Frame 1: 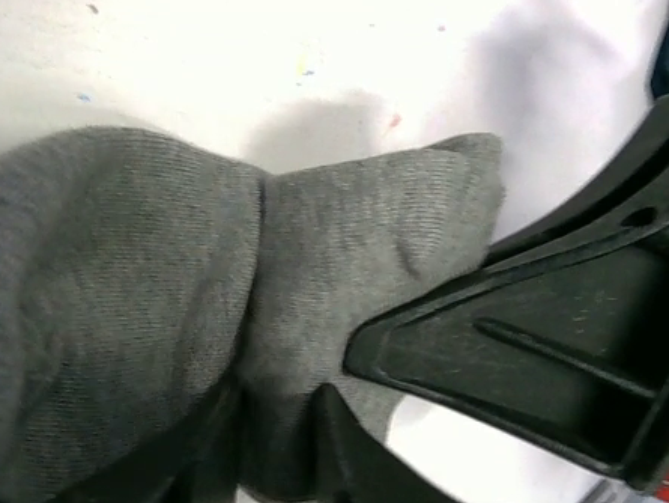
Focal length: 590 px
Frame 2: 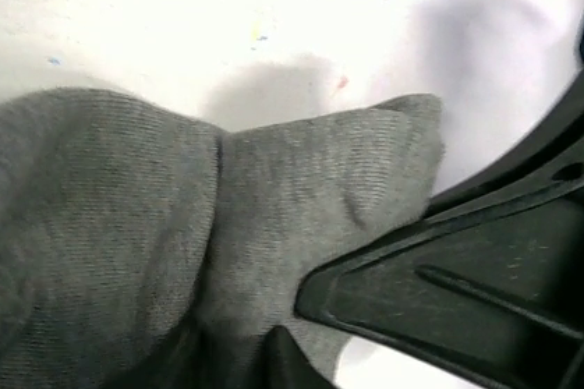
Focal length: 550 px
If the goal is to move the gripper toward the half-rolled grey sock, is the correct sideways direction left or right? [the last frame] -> left
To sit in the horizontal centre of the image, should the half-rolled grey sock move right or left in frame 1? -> right
